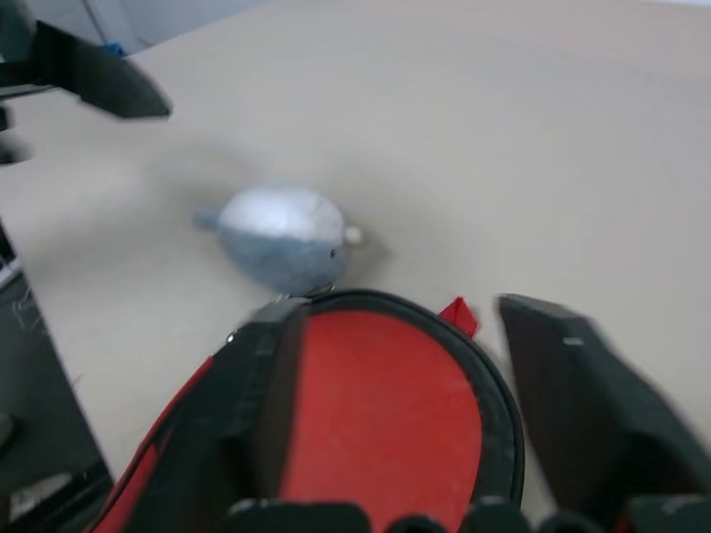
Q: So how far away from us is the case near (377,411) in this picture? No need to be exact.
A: 217 millimetres
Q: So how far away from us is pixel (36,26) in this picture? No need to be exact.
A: 204 millimetres
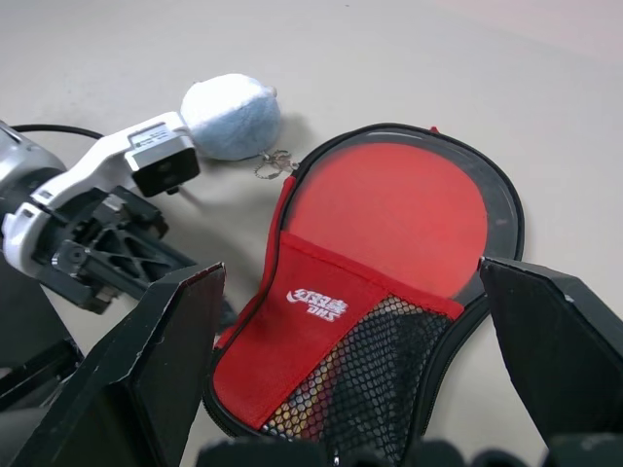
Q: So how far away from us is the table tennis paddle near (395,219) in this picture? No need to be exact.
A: 274 millimetres
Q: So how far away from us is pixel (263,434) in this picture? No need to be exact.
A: 185 millimetres
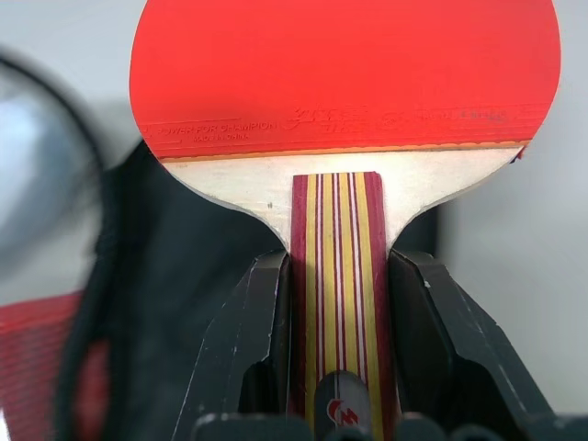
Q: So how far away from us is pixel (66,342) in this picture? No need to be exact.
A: 165 millimetres
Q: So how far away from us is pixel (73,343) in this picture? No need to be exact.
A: 166 millimetres
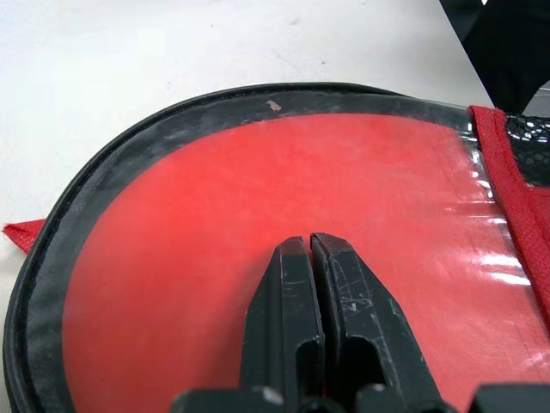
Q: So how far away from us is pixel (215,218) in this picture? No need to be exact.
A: 115 millimetres
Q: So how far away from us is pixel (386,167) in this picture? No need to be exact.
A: 132 millimetres
